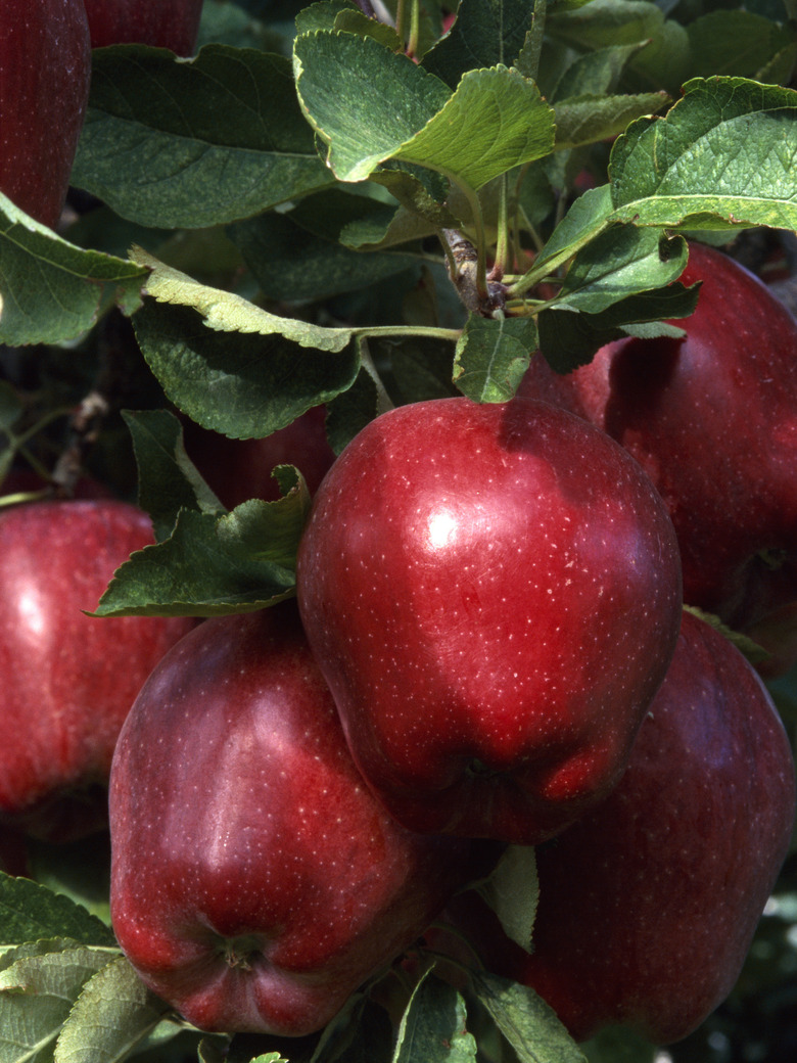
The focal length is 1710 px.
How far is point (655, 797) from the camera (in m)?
0.359
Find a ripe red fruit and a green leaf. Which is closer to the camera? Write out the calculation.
Ripe red fruit: pixel (487, 612), depth ~ 30.6 cm
Green leaf: pixel (193, 136), depth ~ 38.2 cm
Compare the depths: 30.6 < 38.2
Answer: ripe red fruit
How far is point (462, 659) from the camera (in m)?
0.306
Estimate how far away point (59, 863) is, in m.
0.454
